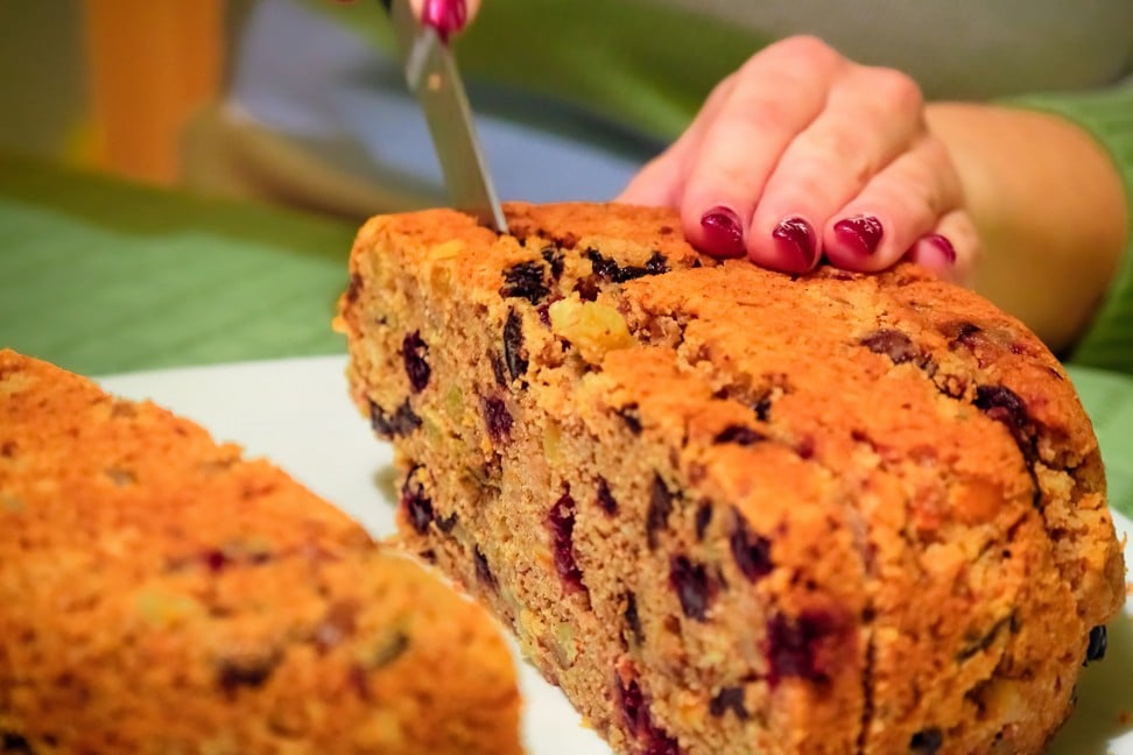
The distance between the lens and the dried cranberry in cake near [564, 542] is 30.4 cm.
In this photo, of the spot at pixel [767, 142] and the candied fruit piece near [590, 327], the more distant one is the spot at pixel [767, 142].
Of the spot at pixel [234, 548] and the spot at pixel [912, 339], the more distant from the viewpoint is the spot at pixel [912, 339].
The spot at pixel [850, 374] is at a depth of 27.3 cm.
The distance from the candied fruit piece near [590, 327] to the spot at pixel [234, 548] is 8.0 cm.
The distance from the dried cranberry in cake near [564, 542] to the spot at pixel [912, 339] is 7.2 cm.
